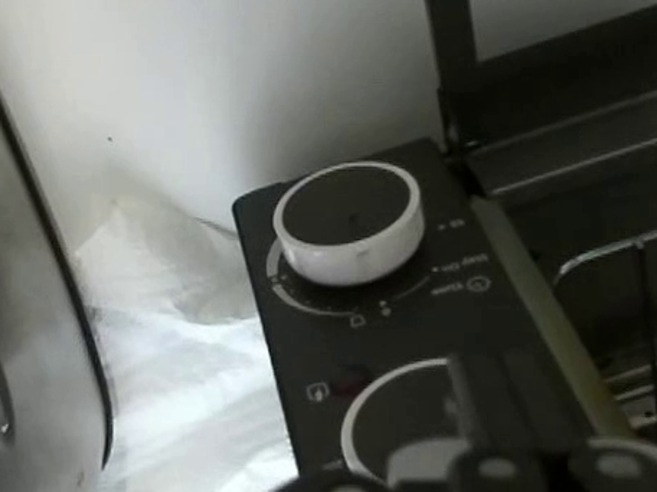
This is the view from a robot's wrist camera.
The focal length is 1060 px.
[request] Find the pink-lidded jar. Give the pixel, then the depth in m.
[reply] no pink-lidded jar in this image
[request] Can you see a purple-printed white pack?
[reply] no
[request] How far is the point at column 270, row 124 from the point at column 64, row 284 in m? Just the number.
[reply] 0.085
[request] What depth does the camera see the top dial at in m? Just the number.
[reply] 0.291
